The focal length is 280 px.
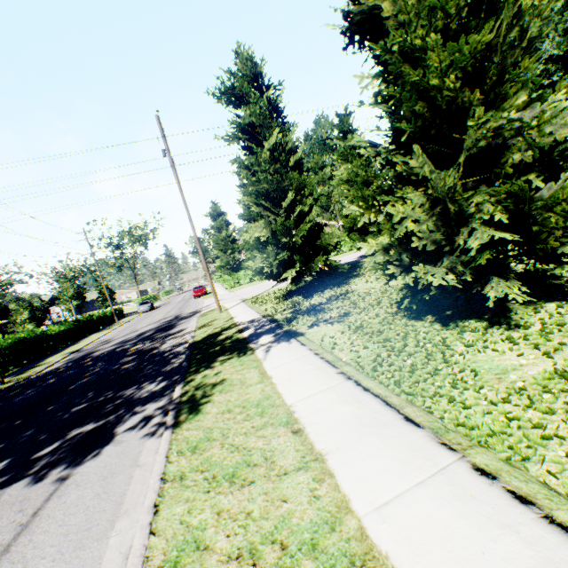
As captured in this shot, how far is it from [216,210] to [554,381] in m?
39.3

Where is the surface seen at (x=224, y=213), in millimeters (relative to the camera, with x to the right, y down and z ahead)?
(-8325, -9806, 39469)

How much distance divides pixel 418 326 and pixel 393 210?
296 cm

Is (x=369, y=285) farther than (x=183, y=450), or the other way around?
(x=369, y=285)

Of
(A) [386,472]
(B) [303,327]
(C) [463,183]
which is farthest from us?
(B) [303,327]

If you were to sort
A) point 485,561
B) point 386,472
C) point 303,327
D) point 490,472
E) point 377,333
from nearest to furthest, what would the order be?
point 485,561, point 490,472, point 386,472, point 377,333, point 303,327

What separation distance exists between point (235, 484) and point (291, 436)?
2.93 ft

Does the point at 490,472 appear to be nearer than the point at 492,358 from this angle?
Yes

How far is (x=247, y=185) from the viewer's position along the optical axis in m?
13.2

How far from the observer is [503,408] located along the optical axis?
128 inches

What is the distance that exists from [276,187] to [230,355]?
830cm

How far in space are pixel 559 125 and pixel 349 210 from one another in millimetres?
20495

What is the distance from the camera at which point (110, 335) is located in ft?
82.2

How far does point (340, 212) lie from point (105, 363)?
6987 centimetres

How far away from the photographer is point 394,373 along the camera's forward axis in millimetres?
4672

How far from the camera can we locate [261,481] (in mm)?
3186

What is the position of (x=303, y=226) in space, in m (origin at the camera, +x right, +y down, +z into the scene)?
(0.86, -2.59, 12.83)

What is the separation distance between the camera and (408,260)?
5879mm

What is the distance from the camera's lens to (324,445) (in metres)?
3.47

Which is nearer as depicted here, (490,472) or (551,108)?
(490,472)

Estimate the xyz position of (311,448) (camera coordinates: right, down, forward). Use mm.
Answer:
(341, 2007, 3463)

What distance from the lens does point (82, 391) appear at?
9430 millimetres

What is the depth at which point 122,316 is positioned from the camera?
44125 mm
